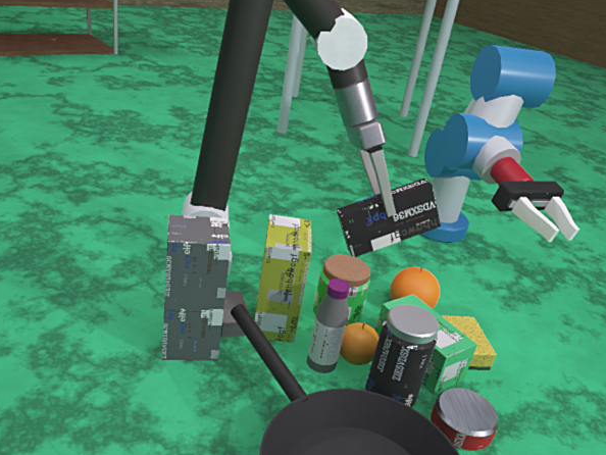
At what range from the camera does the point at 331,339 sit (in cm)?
80.9

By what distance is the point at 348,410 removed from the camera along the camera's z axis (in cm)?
75.1

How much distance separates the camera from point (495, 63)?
3.341ft

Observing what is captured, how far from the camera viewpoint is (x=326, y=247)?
1159mm

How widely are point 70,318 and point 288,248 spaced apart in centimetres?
33.8

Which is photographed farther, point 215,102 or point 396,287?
point 396,287

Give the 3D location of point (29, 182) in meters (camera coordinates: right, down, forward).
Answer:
(-0.554, -0.091, 1.201)

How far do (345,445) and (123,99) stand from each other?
1.323m

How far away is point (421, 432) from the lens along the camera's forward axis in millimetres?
726

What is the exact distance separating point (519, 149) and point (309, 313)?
0.470 meters

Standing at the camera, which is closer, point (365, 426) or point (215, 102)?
point (365, 426)

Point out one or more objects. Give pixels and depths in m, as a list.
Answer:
- can (465, 418): 0.753 m
- box (283, 276): 0.830 m
- jar (403, 353): 0.741 m
- bottle (329, 327): 0.800 m

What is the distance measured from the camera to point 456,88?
2.524 metres

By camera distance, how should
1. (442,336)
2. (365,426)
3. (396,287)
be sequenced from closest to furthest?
1. (365,426)
2. (442,336)
3. (396,287)

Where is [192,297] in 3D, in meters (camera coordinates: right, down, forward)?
(-0.144, 0.091, 0.766)

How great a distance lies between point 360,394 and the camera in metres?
0.753

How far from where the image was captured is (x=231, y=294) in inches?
36.41

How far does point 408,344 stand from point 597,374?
0.402 metres
